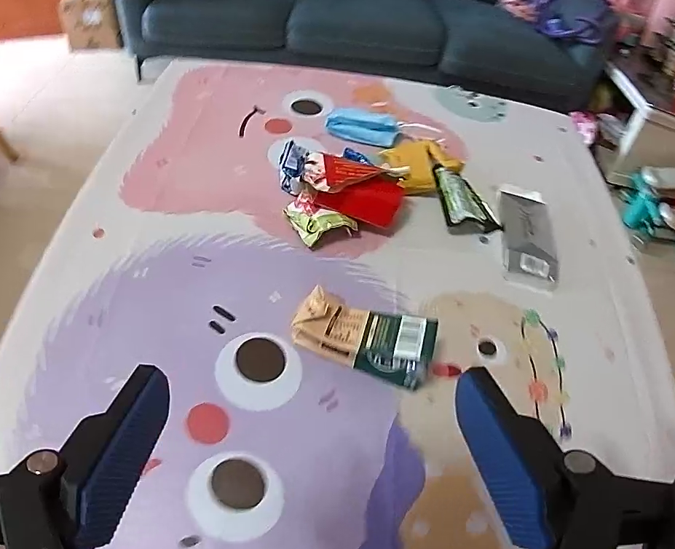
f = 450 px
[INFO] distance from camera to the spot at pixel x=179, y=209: 18.6 in.
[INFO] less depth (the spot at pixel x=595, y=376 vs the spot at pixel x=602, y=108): The spot at pixel x=595, y=376.
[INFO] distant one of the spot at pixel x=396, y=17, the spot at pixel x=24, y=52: The spot at pixel x=24, y=52.
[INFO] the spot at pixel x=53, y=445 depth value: 11.9 in.
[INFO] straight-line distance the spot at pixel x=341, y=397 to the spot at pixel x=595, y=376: 10.3 in.
